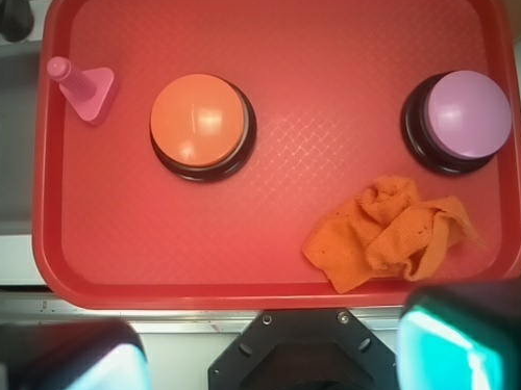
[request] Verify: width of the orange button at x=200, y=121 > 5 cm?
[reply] Yep
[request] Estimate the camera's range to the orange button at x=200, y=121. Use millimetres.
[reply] About 257 mm from the camera.
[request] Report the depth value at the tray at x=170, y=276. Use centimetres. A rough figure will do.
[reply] It's 28 cm away.
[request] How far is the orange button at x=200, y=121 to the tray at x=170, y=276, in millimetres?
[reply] Straight line: 125 mm.
